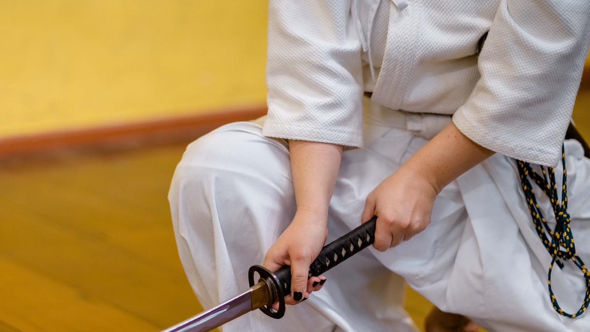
The camera is separated from the surface at (546,327) by 1.52 meters.
Along the camera's viewing axis, the surface at (496,119) is 1.41 meters out.
The camera sees the black cord handle wrap at (316,266) at a depth of 1.38 meters.
Looking through the camera, the surface at (224,204) is about 1.46 meters away.
Seen from the camera, the surface at (298,68) lies at a depth of 1.49 meters.
